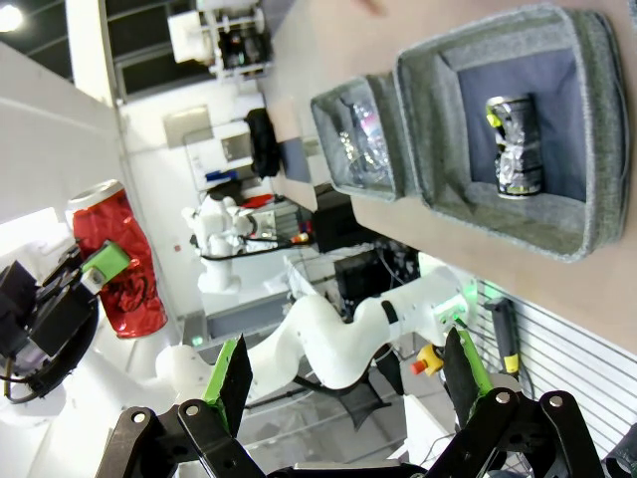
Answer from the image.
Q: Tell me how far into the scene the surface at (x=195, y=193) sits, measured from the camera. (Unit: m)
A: Around 4.4 m.
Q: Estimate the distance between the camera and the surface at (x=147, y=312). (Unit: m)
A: Around 0.3 m.
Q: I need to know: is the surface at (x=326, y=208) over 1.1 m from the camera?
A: Yes.
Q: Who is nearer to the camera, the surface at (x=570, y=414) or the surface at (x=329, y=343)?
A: The surface at (x=570, y=414).
